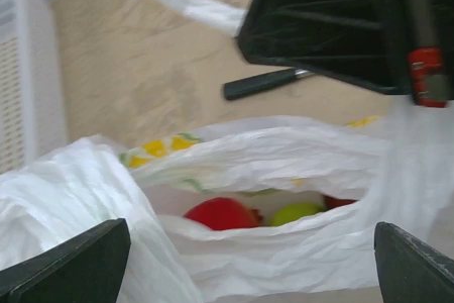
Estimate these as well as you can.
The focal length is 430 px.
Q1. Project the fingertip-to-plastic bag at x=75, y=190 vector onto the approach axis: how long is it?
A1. about 2.3 centimetres

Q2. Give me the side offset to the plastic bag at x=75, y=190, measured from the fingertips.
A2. 6.9 centimetres left

